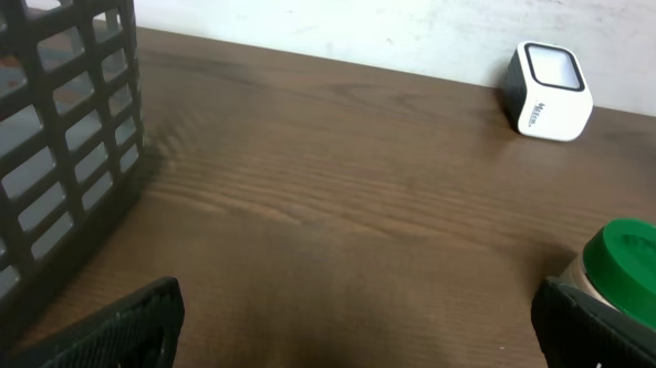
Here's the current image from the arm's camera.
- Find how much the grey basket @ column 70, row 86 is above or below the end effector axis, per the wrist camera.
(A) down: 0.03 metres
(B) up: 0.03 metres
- B
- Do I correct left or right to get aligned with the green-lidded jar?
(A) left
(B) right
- B
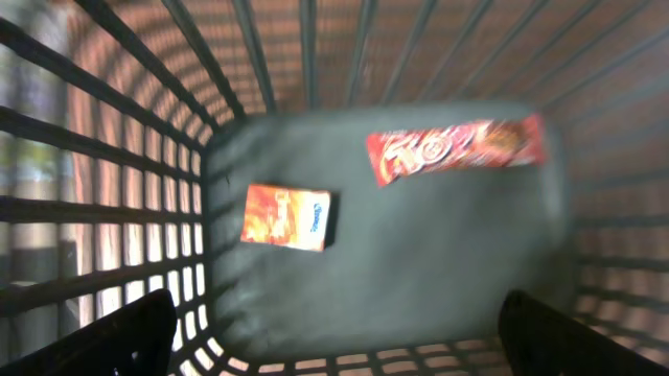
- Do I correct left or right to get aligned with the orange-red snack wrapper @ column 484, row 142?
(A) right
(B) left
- A
